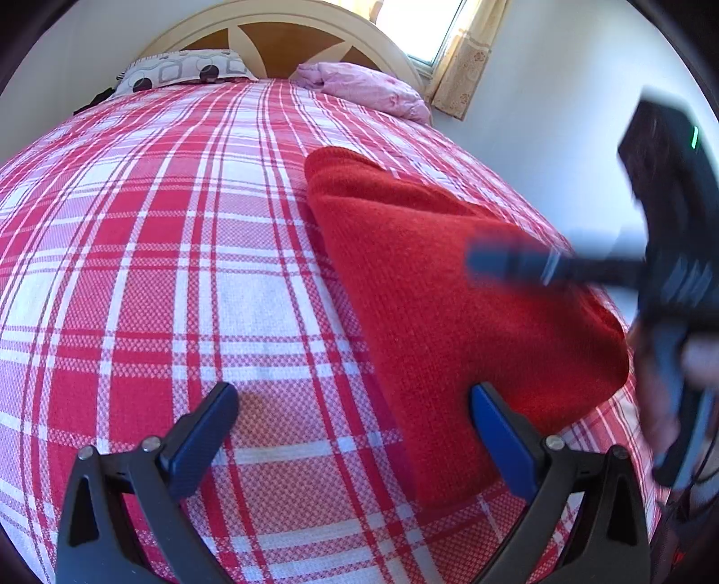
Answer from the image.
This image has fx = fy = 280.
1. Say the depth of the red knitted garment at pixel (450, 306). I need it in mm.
Close to 129 millimetres.
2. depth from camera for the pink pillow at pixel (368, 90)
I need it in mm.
That's 861 millimetres.
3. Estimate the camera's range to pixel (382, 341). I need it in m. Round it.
0.12 metres or so.
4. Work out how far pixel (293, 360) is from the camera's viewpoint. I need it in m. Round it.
That's 0.13 metres.
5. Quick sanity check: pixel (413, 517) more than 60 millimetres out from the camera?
Yes
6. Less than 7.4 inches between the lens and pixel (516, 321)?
Yes
